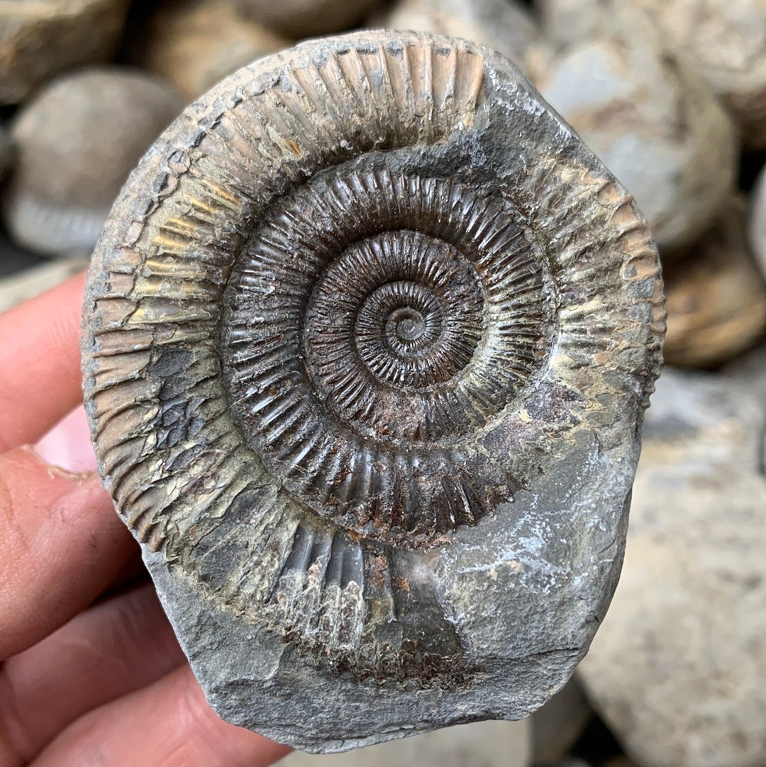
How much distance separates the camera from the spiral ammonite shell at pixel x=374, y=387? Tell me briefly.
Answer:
It's about 0.137 metres away.
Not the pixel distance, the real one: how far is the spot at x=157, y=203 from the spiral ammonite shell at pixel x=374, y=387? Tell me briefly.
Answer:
Straight line: 0.034 metres.
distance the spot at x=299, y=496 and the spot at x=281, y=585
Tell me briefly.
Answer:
Straight line: 0.011 metres.
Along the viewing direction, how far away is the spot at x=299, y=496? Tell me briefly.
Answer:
Looks like 0.135 metres.
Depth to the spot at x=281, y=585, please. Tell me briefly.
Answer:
Roughly 0.132 metres.
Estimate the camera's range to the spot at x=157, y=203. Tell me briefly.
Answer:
Estimated at 0.129 metres.
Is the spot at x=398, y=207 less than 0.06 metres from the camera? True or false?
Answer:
False
